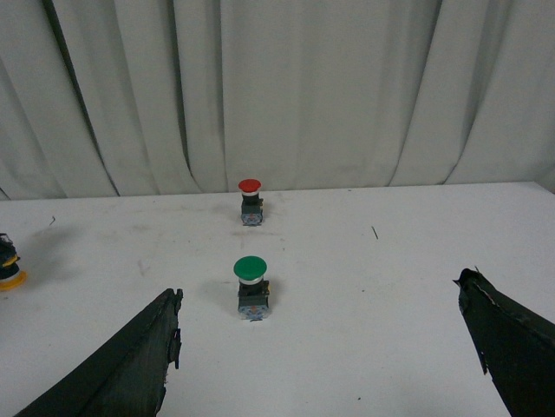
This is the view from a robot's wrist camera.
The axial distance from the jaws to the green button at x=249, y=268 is 241mm.
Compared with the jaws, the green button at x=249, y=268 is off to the left.
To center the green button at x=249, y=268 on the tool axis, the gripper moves 42mm left and 189mm down.
